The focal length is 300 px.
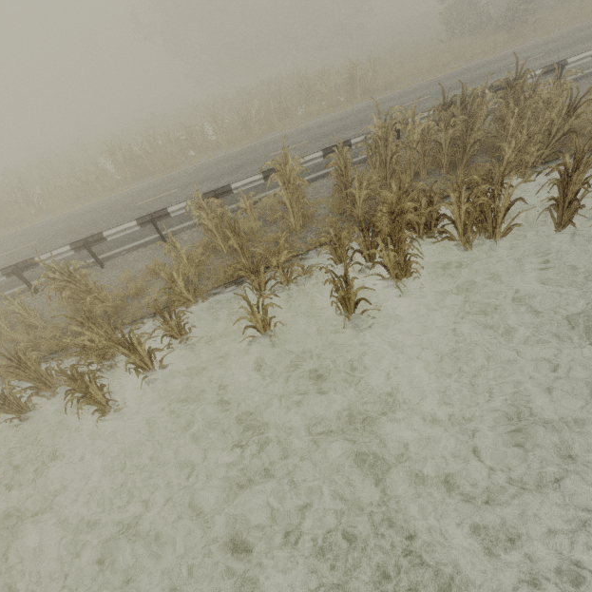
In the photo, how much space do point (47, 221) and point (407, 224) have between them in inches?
633

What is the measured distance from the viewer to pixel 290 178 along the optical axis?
6.92 m

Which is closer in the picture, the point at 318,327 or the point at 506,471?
the point at 506,471

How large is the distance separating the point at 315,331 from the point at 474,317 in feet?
9.50

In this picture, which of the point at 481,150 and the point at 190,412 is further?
the point at 481,150

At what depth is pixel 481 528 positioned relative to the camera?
3.38 meters

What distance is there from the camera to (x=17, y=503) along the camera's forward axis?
16.5 feet

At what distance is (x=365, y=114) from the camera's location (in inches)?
547

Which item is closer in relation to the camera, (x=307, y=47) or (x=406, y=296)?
(x=406, y=296)

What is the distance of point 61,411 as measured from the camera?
6337mm

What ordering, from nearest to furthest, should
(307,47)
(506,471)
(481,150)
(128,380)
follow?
(506,471), (128,380), (481,150), (307,47)

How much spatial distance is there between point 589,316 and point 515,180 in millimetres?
4559

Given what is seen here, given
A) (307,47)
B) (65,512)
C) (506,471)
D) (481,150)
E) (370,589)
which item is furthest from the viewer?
(307,47)

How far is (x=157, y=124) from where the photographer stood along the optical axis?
89.5ft

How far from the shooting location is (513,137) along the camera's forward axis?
762 cm

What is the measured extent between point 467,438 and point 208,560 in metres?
3.68

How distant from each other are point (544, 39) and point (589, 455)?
74.6 feet

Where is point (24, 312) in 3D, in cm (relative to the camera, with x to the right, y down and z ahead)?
(-639, 38, 712)

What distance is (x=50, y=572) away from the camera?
416 cm

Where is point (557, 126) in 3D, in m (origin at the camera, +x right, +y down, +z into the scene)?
(5.92, -3.83, 6.91)

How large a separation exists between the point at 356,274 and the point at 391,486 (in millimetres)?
3934
